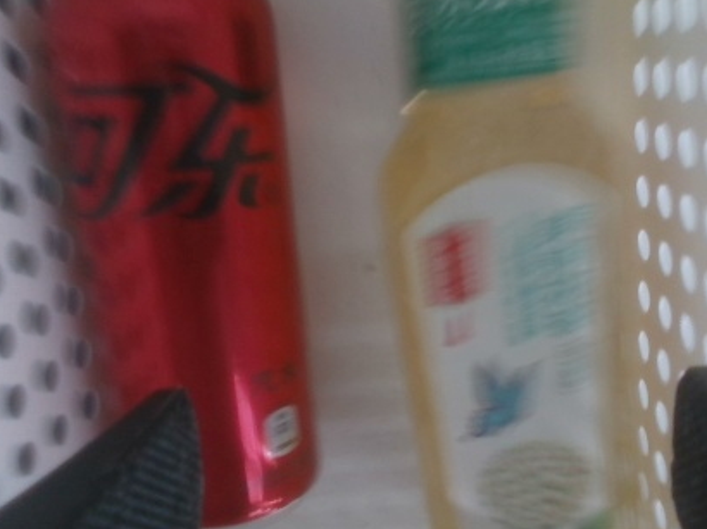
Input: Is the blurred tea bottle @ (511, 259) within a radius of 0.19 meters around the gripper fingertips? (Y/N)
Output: Y
